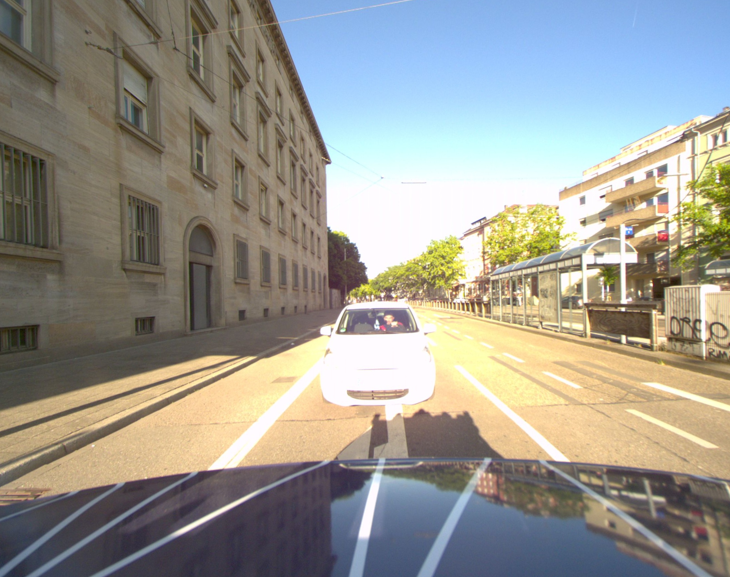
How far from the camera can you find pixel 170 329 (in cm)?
1124

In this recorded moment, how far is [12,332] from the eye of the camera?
6.65 metres

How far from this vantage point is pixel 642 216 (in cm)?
2985

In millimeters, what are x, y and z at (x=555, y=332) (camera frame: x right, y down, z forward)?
(7330, 1694, 11476)

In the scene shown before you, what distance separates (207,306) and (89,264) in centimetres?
613

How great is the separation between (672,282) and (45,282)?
48647mm

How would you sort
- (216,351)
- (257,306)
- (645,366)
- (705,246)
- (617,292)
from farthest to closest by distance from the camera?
(617,292), (705,246), (257,306), (216,351), (645,366)

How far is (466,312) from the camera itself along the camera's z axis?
76.5 feet

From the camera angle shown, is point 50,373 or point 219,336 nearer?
point 50,373

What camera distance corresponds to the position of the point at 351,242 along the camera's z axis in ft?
202

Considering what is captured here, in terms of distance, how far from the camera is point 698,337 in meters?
5.63

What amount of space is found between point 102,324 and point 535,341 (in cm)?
1291

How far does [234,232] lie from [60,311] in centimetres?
924

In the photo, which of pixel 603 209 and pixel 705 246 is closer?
pixel 705 246

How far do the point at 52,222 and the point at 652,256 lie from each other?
43.2 meters

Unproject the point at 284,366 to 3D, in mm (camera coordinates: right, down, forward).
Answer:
(-2051, 2033, 8132)

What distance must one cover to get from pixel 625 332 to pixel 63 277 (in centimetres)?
1371

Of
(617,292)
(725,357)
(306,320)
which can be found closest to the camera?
(725,357)

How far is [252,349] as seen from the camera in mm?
10134

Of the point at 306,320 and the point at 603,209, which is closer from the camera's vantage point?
the point at 306,320

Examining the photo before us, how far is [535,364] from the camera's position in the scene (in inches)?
278

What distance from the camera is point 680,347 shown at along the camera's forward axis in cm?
606

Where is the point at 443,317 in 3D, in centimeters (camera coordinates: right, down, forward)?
(578, 216, 2242)
